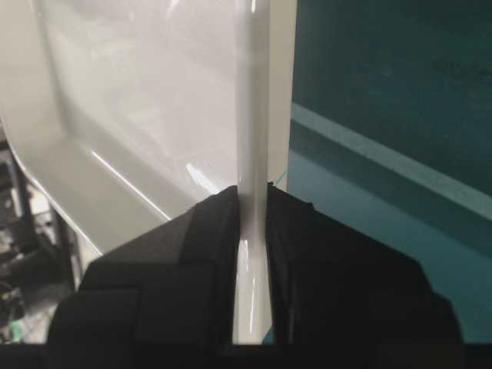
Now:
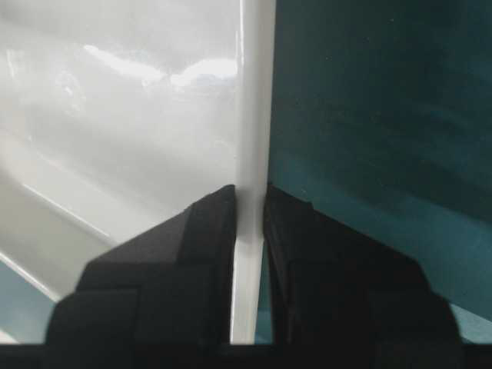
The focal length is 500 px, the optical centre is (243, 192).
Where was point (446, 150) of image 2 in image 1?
out of view
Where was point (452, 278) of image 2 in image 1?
out of view
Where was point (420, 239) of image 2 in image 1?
out of view
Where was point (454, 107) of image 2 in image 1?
out of view
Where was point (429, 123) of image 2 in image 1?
out of view
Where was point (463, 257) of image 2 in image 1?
out of view
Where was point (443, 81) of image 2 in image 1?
out of view
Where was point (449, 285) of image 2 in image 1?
out of view
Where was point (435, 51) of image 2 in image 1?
out of view
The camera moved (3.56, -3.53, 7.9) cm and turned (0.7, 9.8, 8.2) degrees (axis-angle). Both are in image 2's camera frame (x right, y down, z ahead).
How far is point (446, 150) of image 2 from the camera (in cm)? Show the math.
Same point in image 1: out of view, so can't triangulate
Estimated depth ~ 14.1 cm
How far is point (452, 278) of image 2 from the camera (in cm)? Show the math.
Same point in image 1: out of view, so can't triangulate
Estimated depth ~ 15.8 cm
